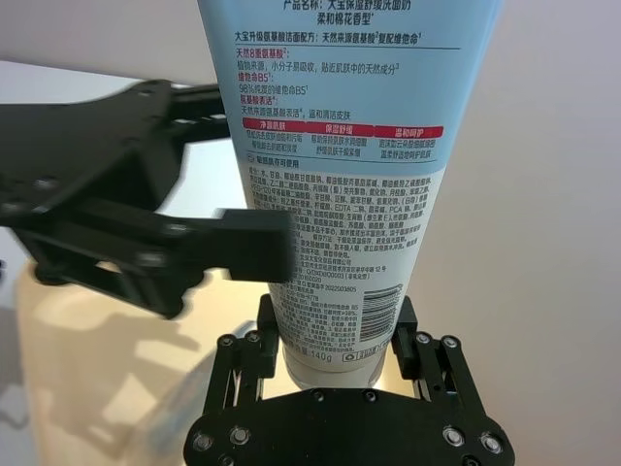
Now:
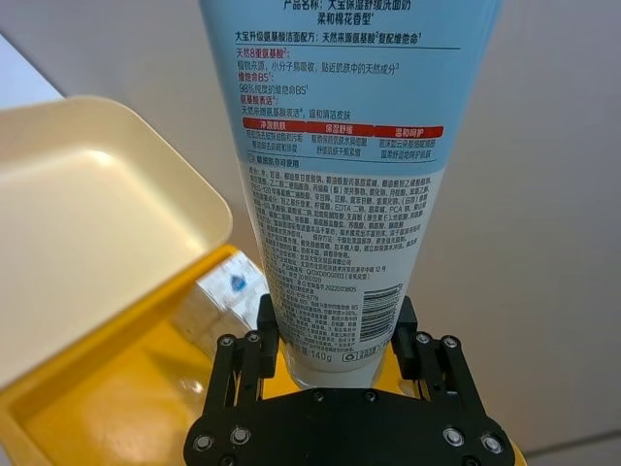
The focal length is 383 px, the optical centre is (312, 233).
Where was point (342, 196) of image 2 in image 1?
moved
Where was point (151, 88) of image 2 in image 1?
hidden
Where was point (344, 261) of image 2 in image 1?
moved
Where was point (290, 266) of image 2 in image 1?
moved
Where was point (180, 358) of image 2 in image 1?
out of view
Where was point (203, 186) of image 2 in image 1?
hidden
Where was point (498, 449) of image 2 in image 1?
on the gripper
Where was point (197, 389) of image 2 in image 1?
out of view
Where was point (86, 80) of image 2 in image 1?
hidden
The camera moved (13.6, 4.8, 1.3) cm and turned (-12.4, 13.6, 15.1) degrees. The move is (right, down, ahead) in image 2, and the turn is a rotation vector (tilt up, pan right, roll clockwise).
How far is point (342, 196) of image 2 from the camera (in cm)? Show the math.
Same point in image 1: it moved, so can't triangulate
Estimated depth: about 10.2 cm
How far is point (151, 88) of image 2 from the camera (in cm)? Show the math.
Same point in image 1: hidden, so can't triangulate
Estimated depth: about 43.0 cm
